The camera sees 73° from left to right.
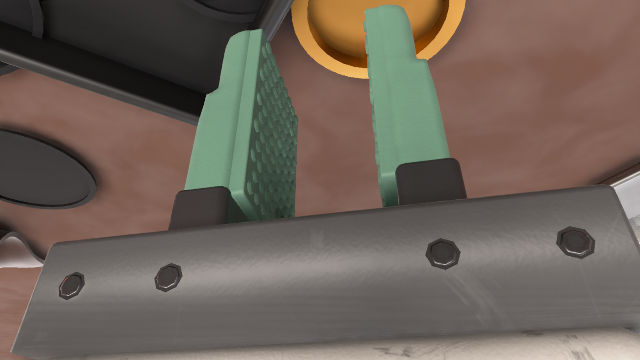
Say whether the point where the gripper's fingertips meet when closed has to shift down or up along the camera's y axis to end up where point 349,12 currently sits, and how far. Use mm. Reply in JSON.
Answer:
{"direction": "up", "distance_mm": 46}

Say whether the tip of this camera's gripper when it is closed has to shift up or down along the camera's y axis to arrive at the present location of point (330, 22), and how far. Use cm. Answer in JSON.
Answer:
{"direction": "up", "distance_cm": 4.3}

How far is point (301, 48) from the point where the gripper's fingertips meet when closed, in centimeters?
9.6

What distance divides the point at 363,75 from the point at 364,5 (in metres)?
0.04

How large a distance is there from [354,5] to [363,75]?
0.119ft

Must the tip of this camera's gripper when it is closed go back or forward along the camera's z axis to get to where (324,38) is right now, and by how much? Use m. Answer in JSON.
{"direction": "forward", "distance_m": 0.084}

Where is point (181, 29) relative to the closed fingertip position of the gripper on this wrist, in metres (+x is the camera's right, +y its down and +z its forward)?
(-0.067, -0.039, 0.076)

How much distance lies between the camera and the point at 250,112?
0.319 ft

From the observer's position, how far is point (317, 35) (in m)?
0.21

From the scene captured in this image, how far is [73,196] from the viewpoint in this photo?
1.064 feet

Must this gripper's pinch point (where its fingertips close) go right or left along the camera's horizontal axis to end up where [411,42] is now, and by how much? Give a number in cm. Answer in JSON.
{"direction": "right", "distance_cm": 1.9}

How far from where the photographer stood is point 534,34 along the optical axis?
0.691 ft

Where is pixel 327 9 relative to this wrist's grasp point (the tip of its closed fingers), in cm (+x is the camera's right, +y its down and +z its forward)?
(0.1, -4.6, 7.1)

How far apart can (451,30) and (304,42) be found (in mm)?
68

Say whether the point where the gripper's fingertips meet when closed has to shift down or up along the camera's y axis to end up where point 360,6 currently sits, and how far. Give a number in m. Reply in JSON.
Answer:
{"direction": "up", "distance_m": 0.047}

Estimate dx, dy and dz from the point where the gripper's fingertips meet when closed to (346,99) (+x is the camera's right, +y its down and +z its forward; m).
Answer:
(0.013, -0.014, 0.119)

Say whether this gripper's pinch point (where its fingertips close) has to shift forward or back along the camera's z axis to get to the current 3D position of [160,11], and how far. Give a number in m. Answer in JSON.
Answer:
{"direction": "forward", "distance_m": 0.068}

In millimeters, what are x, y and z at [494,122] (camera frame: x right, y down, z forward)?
(106, -35, 264)

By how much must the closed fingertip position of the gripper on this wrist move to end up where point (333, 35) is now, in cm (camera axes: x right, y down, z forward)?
(0.5, -3.9, 8.3)

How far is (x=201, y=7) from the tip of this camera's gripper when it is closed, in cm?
9.4
